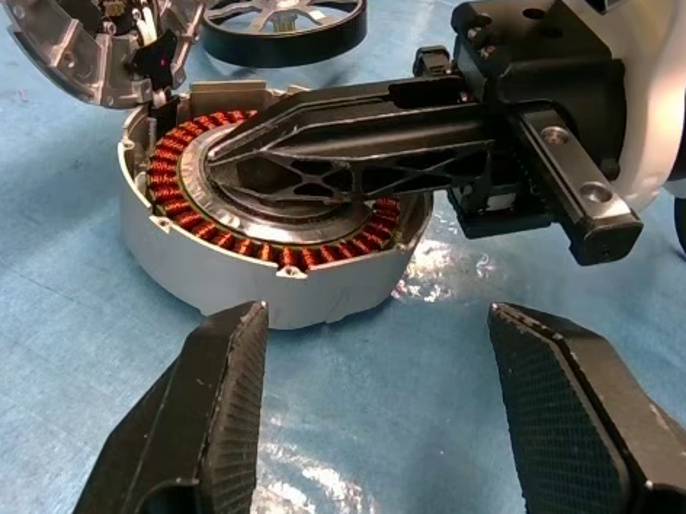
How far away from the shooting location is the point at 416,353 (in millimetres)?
175

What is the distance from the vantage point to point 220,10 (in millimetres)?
281

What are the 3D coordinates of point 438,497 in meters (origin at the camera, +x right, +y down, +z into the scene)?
(0.024, 0.060, 0.142)

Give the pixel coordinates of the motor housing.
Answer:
[246, 295]

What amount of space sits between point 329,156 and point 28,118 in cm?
13.0

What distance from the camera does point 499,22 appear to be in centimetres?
15.4

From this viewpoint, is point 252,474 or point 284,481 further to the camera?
point 284,481

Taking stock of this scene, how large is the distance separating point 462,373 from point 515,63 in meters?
0.09

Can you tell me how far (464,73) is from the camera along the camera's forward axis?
163mm

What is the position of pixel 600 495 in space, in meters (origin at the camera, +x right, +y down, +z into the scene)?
(0.030, 0.028, 0.066)

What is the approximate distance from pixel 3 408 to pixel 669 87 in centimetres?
17.4

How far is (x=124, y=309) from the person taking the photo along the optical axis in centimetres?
15.9

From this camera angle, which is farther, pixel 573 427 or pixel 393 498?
pixel 393 498

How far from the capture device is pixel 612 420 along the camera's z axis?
6.7 cm

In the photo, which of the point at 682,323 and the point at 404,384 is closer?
the point at 404,384

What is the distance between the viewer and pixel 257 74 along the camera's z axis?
0.909 ft

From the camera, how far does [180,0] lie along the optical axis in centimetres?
18.3

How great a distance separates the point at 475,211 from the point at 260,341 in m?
0.08
